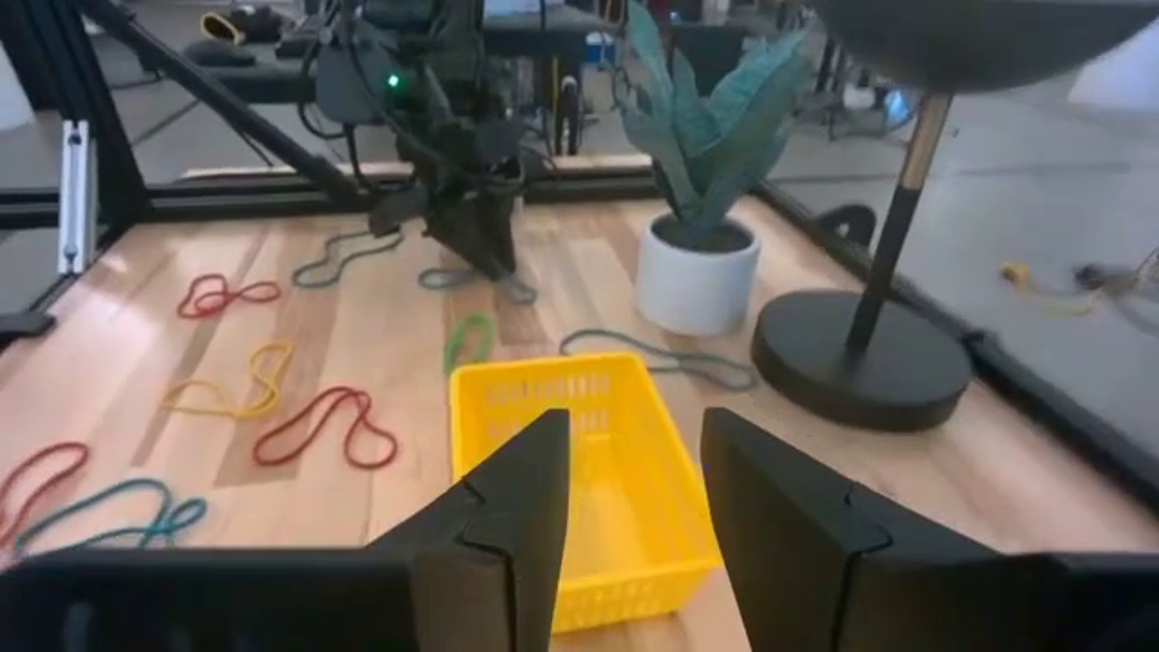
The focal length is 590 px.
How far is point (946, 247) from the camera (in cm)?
269.3
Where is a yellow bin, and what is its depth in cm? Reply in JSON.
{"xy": [634, 585], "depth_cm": 24.9}
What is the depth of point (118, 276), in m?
0.533
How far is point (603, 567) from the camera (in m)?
0.301
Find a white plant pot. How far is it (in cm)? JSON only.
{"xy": [694, 287], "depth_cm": 46.3}
